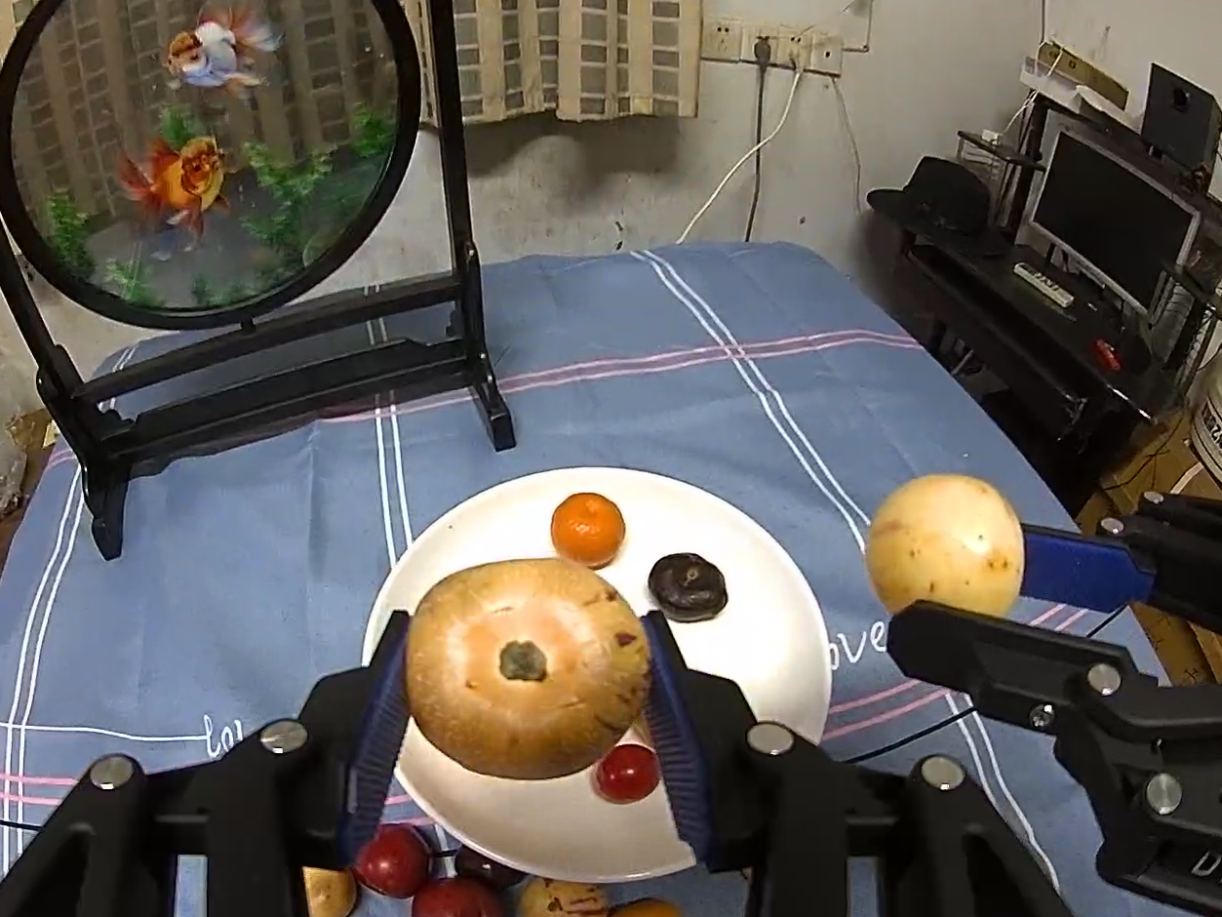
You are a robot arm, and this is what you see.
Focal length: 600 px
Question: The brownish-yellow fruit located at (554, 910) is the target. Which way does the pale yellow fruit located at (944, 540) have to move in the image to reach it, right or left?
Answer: left

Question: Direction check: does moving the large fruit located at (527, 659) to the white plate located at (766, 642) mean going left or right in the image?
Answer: right

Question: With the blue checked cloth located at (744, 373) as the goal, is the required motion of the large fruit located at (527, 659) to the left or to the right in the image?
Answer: right

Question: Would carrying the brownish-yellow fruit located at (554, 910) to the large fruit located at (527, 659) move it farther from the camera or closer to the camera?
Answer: closer

